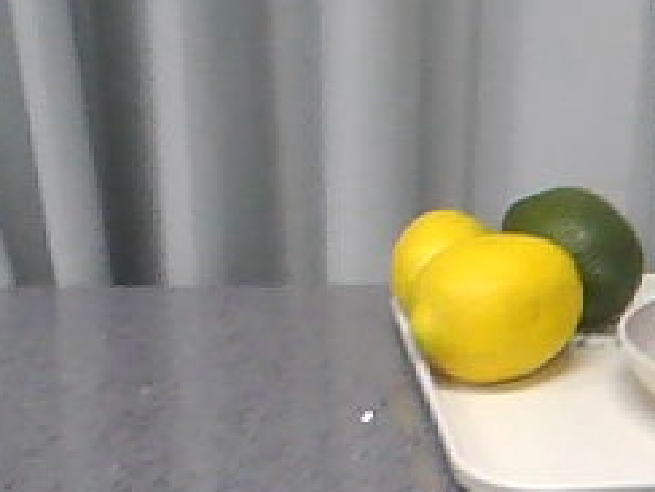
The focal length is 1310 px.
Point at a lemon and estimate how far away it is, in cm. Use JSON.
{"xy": [492, 313], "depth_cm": 53.9}
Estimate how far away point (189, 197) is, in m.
0.70
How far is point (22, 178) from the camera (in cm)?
70.2
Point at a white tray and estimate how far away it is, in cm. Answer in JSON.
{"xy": [570, 439], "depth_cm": 51.3}
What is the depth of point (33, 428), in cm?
51.5
